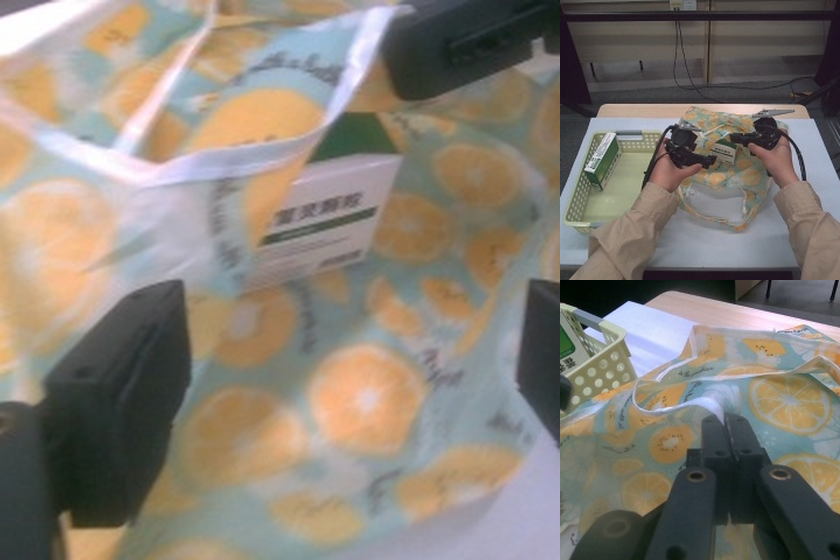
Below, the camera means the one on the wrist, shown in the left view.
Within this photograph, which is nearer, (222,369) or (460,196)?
(222,369)

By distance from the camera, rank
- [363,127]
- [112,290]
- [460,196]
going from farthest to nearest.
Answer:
[460,196] → [363,127] → [112,290]

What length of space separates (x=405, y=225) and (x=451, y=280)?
39mm

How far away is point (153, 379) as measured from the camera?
0.077 m

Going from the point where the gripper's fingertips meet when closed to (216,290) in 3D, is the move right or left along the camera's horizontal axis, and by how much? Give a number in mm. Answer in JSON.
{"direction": "left", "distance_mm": 32}

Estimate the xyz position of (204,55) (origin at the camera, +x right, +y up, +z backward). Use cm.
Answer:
(-2.8, 8.3, -18.7)

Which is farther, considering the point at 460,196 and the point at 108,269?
the point at 460,196

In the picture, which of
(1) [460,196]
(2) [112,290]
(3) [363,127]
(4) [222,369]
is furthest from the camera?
(1) [460,196]

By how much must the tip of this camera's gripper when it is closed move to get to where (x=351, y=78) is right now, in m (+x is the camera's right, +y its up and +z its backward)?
(0.004, 0.063, -0.025)

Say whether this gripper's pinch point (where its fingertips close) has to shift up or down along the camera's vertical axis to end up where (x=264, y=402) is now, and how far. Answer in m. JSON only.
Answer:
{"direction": "down", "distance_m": 0.043}

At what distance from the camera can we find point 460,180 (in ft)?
0.928

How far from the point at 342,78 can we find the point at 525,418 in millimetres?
149

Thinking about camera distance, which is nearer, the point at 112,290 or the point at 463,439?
the point at 112,290

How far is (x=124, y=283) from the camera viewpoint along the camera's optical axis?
13.6 centimetres

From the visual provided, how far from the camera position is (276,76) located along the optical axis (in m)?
0.147

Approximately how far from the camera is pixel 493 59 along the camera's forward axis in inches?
6.25

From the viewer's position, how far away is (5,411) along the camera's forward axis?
0.064 metres

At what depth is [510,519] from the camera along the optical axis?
19.6cm

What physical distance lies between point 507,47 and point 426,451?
0.153 metres

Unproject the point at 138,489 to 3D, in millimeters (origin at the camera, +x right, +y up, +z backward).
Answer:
(-20, -30, -73)

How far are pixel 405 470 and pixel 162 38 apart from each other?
193 millimetres

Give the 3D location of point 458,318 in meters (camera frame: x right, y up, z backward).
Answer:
(0.086, -0.019, -0.240)

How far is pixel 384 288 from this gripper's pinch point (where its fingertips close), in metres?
0.136

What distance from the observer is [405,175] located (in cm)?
28.2

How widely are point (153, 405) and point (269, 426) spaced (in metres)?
0.136

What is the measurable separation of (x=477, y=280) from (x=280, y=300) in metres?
0.100

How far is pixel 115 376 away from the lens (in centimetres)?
6.6
